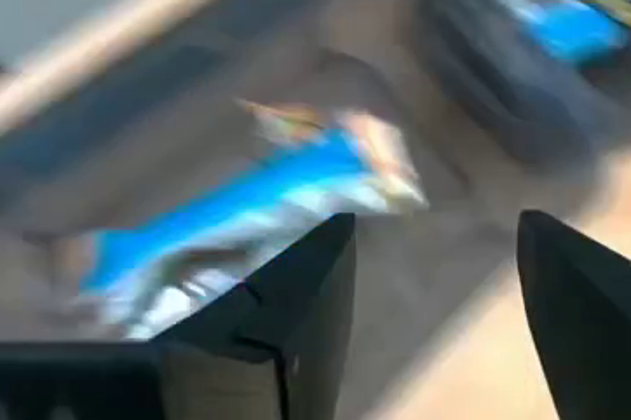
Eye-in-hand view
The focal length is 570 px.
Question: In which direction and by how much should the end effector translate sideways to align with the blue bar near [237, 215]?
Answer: left by 0.064 m

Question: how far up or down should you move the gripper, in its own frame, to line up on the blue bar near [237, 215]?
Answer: down by 0.037 m

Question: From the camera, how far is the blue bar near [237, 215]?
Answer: approximately 0.200 m

